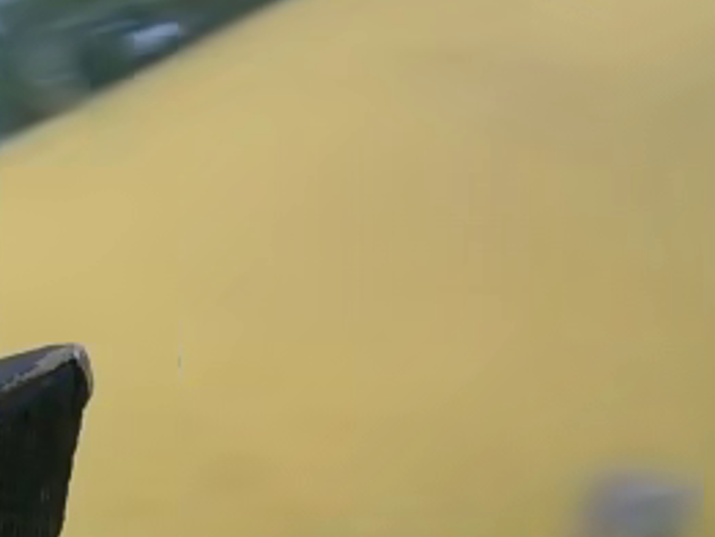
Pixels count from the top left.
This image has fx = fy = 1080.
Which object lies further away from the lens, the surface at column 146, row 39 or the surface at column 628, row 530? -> the surface at column 146, row 39
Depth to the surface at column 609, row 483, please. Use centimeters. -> 21.5 cm
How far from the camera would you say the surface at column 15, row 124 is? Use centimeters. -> 42.3 cm
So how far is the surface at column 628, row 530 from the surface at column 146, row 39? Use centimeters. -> 31.8 cm
